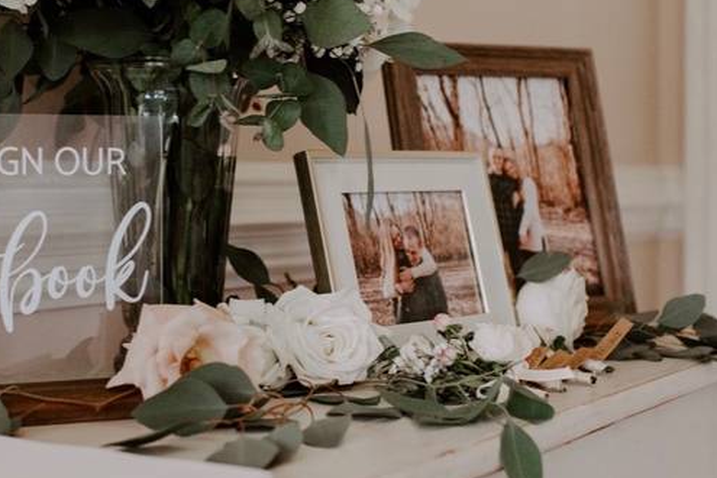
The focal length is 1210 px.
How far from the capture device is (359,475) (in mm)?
683

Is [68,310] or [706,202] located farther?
[706,202]

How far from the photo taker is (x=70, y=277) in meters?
0.81

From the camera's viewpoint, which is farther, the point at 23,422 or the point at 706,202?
the point at 706,202

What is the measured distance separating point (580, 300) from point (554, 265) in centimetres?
5

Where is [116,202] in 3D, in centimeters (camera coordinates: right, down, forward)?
(-17, -3, 85)

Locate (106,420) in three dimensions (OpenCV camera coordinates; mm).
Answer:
(-171, 123, 816)

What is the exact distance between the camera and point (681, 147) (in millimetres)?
2260

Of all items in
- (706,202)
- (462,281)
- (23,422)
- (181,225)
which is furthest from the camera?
(706,202)

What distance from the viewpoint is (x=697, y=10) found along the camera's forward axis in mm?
2186

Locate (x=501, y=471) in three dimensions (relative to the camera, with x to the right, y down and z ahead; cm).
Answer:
(10, 16, 83)

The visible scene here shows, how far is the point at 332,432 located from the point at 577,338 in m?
0.56

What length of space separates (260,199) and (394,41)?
1.30ft

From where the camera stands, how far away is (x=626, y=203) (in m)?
2.07

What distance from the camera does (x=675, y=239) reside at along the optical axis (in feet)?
7.40

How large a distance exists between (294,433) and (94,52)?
35cm

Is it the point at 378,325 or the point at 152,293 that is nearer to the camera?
the point at 152,293

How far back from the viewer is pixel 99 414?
0.81 meters

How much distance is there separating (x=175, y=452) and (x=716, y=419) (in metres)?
0.74

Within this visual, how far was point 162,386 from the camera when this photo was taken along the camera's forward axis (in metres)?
0.80

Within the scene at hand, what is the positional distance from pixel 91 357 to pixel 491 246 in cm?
49

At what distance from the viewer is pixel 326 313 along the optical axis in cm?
91

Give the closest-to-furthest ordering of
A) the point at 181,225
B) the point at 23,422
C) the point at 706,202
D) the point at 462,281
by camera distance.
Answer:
1. the point at 23,422
2. the point at 181,225
3. the point at 462,281
4. the point at 706,202
